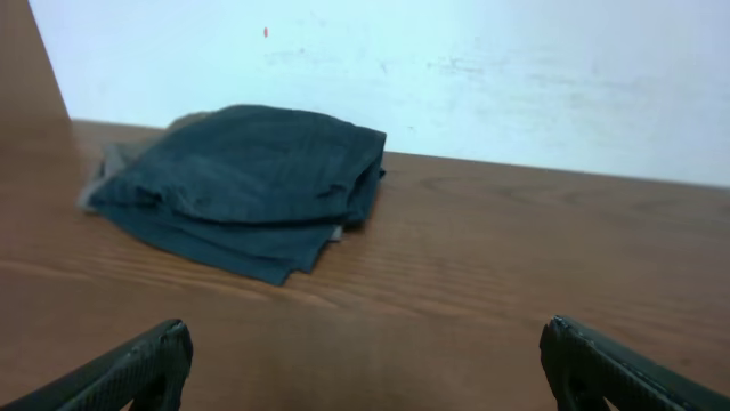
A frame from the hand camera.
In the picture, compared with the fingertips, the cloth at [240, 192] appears higher.
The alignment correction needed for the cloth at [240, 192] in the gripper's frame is 0.126 m to the left and 0.076 m down.
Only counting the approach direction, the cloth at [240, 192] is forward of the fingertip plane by 0.262 m.
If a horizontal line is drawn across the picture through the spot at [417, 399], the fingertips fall above it.
